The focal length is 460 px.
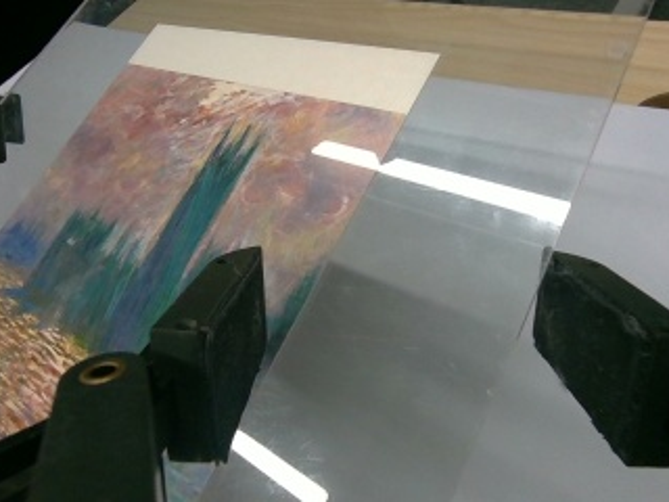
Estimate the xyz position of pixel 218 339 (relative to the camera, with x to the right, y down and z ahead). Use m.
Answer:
(-0.018, 0.014, 0.072)

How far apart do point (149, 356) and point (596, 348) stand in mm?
74

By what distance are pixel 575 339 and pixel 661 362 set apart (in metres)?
0.022

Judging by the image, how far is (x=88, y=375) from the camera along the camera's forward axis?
0.065 meters

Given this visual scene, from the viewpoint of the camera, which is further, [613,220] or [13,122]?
[13,122]

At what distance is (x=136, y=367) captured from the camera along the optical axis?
6.6 cm

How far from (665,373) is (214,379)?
0.067 metres

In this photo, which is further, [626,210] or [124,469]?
[626,210]

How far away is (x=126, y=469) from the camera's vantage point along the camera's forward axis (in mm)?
48

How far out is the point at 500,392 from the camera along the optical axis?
16.5 centimetres

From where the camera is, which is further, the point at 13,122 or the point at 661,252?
the point at 13,122

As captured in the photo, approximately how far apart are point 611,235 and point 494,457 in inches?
4.01

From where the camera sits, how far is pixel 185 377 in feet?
0.228

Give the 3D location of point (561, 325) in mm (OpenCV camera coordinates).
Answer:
(47, 15, 91)

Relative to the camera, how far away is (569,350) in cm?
8.8

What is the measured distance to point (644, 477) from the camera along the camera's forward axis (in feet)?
0.447

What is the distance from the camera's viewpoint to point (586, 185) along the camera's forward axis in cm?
19.8

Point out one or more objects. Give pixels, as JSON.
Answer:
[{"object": "sheet", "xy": [483, 210]}]
